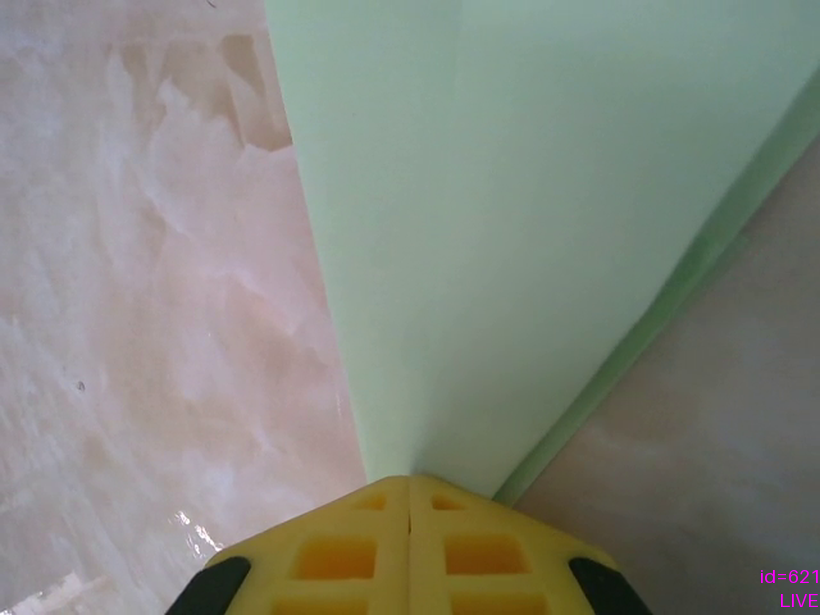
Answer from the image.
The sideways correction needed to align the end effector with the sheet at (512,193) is fourteen millimetres to the right.
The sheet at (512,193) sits seventy-three millimetres from the camera.
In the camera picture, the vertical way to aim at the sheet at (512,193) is up.
